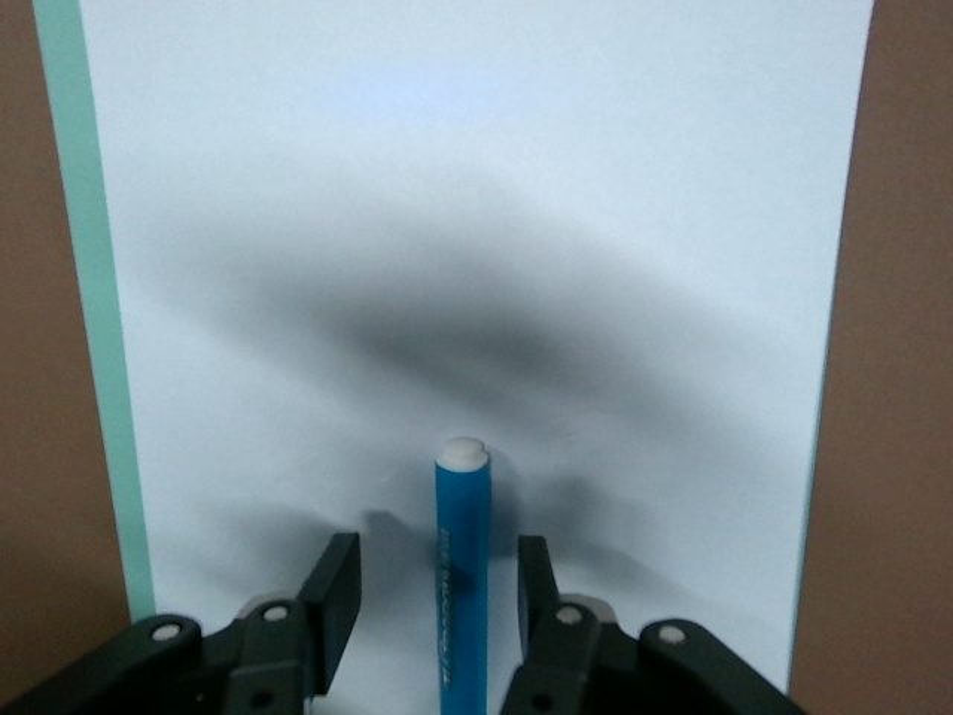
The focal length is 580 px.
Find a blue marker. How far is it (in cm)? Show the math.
Location: (465, 461)
Endpoints: (437, 576), (487, 576)
Apparent size = 487 - 437 = 50 px
Physical size: about 1.5 cm
Depth = focal length * physical size / apparent size = 580 * 1.5 / 50 = 17.4 cm
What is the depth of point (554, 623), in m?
0.114
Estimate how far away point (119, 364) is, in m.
0.175
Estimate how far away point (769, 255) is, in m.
0.163
